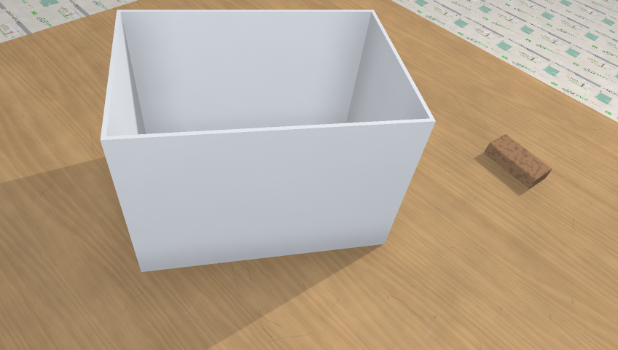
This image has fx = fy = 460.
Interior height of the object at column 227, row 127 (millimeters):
143
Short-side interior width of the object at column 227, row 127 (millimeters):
136
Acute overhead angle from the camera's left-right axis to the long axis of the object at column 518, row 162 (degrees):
54
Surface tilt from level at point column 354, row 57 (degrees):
90
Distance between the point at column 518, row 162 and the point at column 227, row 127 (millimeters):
301
